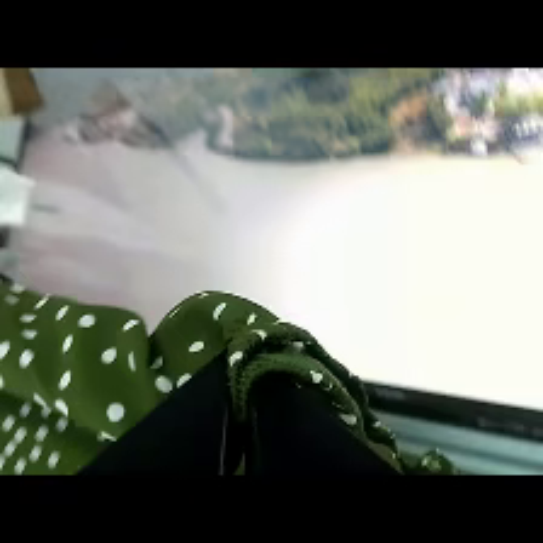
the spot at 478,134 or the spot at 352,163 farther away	The spot at 352,163
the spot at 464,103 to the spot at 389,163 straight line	8.6 cm
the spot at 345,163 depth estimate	59.7 cm
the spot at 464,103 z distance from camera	52.1 cm
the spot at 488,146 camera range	50.7 cm
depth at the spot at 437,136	53.6 cm
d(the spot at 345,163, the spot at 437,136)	9.8 cm
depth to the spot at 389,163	56.7 cm
